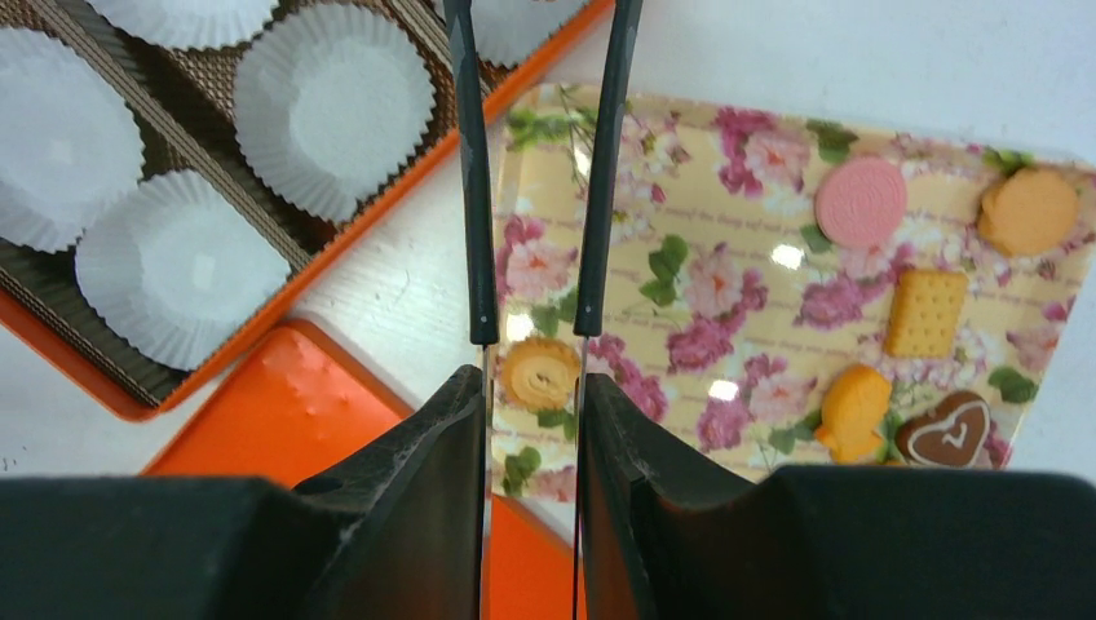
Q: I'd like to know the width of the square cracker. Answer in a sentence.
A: It's about 34 mm across.
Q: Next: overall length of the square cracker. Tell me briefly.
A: 48 mm.
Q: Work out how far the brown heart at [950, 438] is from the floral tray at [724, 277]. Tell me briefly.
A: Around 160 mm.
